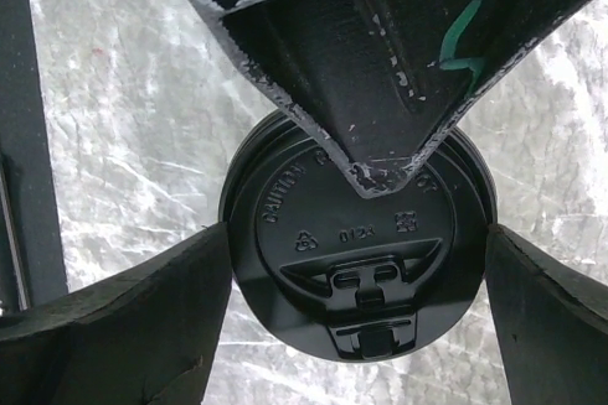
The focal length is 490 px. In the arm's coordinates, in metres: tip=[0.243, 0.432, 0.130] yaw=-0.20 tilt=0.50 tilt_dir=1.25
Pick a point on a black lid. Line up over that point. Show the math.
Black lid: pixel (354, 278)
Where the gripper would land: (357, 233)
Offset right in the image ~ -0.001 m
Offset up in the image ~ -0.014 m
Image right, in the arm's axes = (cos(yaw), sin(yaw)) = (cos(-0.20), sin(-0.20)) = (0.980, -0.199)
Image up, in the arm's axes = (-sin(yaw), cos(yaw)) = (0.199, 0.980)
Move = offset right * image right + offset up * image up = -0.001 * (0.980, -0.199) + (-0.014) * (0.199, 0.980) = (-0.004, -0.014) m
Target = tip + move = (0.243, 0.432) + (-0.004, -0.014) = (0.239, 0.418) m
Length of the move = sqrt((-0.004)**2 + (-0.014)**2) = 0.015 m
Lined up to begin with (within 0.02 m)? 0.015 < 0.02, so yes
